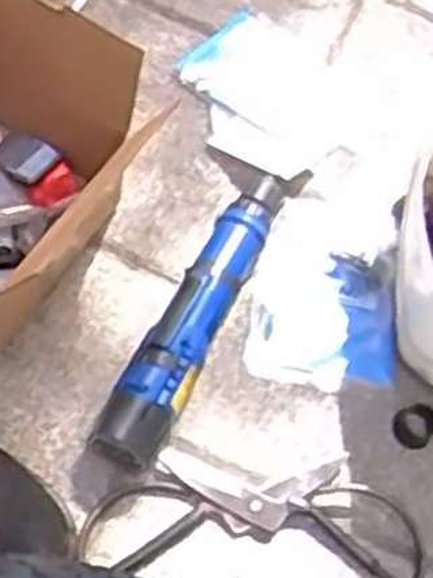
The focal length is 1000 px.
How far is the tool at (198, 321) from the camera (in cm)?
76.0
